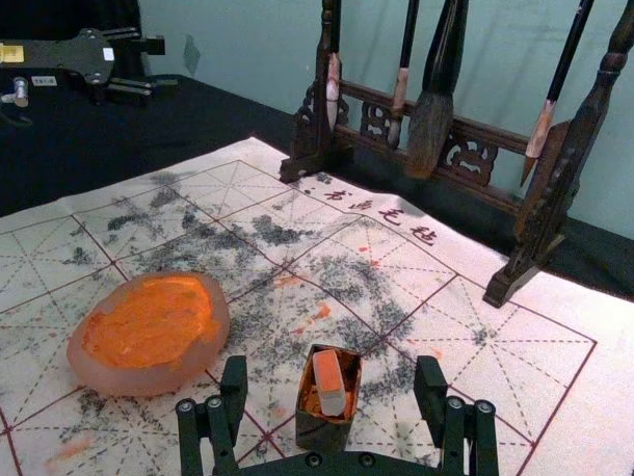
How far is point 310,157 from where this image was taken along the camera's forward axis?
456 mm

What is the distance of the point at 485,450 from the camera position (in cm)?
12.1

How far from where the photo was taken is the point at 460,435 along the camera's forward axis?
0.13 m

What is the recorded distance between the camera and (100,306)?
0.884ft

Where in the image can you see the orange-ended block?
(331, 382)

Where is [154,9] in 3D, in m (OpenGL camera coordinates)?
(-0.332, 0.466, -0.826)

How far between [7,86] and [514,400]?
0.45 metres

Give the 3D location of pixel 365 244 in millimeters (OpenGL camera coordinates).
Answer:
(41, -6, -345)

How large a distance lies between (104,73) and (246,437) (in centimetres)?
32.4

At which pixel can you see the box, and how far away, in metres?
(322, 431), 0.188 metres

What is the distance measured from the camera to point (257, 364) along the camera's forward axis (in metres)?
0.25

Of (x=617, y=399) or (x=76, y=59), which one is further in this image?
(x=76, y=59)

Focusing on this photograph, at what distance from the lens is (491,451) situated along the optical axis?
12.1cm

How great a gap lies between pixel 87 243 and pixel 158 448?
0.21m

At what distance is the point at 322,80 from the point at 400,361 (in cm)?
28.5

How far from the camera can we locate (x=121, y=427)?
0.708 ft

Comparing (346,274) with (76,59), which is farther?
(76,59)

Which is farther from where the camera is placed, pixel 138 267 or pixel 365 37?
pixel 365 37

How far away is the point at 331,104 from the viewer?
40.7 cm
